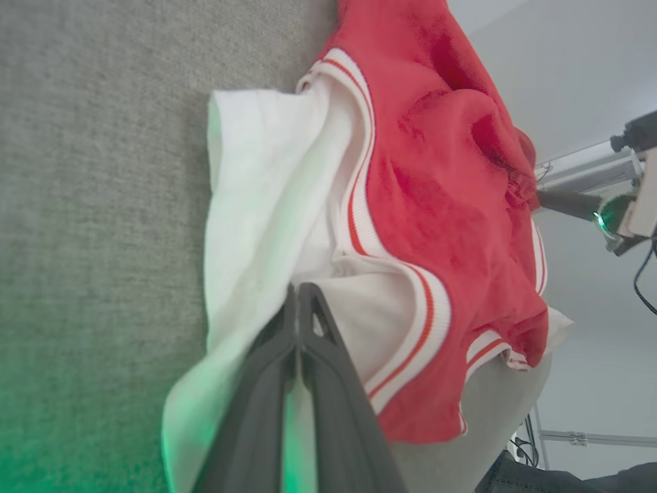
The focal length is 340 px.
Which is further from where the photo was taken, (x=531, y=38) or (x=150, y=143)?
(x=531, y=38)

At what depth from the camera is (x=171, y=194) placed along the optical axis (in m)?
0.081

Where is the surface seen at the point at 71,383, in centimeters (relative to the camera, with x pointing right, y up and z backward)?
(-5.1, -2.7, -6.3)

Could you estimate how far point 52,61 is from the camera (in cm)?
6.4

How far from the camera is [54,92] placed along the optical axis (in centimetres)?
6.4

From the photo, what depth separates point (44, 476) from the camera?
0.058m

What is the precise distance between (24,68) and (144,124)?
0.025 meters

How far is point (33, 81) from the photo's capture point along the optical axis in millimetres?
62

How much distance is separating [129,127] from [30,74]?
0.82 inches

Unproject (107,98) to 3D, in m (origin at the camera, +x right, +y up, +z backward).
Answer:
(-0.051, 0.034, -0.071)

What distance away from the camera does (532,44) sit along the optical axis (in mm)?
699

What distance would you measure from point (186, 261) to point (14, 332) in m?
0.036

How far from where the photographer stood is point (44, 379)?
60mm

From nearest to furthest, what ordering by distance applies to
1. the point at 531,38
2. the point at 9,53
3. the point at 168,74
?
1. the point at 9,53
2. the point at 168,74
3. the point at 531,38

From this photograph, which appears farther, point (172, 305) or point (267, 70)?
point (267, 70)

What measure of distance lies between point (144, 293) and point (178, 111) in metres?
0.047

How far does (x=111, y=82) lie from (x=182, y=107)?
0.056 feet

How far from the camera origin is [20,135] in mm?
59

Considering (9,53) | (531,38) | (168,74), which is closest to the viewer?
(9,53)

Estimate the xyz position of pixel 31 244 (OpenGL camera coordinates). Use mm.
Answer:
(-57, 0, -59)

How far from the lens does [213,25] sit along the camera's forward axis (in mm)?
95
